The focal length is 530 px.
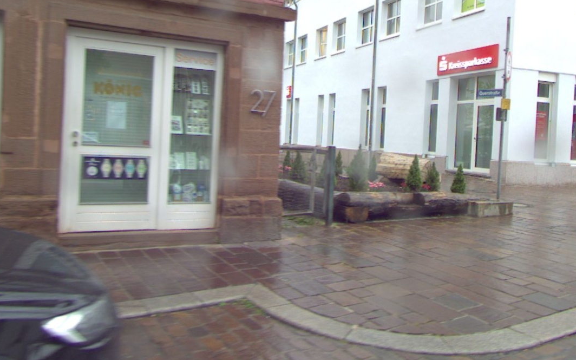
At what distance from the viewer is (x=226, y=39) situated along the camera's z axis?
20.9 feet

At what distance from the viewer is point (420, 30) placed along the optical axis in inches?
758

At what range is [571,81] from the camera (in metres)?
16.5

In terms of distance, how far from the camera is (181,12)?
6.06 m

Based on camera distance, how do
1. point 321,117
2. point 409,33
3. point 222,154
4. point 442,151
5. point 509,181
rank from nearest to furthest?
point 222,154, point 509,181, point 442,151, point 409,33, point 321,117

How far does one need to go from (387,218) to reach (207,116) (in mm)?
3666

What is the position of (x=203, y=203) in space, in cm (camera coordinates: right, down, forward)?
(-104, 28, 657)

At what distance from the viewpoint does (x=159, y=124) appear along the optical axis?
623 cm

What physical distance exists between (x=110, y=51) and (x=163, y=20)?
2.54ft

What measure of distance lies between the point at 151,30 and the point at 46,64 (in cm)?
120

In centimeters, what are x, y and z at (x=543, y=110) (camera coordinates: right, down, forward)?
(782, -206, 1632)

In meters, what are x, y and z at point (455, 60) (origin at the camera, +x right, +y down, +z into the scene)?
(5.49, -3.75, 17.31)

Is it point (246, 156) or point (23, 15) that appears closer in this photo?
point (23, 15)

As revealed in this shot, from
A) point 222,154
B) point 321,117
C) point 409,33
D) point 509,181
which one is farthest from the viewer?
point 321,117

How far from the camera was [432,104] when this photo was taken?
63.9 feet

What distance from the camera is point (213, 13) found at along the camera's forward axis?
6255 mm

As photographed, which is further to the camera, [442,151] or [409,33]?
[409,33]

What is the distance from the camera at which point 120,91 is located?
20.3 ft

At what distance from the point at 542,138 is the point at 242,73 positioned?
12924 millimetres

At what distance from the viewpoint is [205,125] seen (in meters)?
6.68

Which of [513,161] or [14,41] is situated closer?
[14,41]

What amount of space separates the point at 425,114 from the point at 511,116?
416cm

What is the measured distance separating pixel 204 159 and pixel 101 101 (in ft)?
4.64
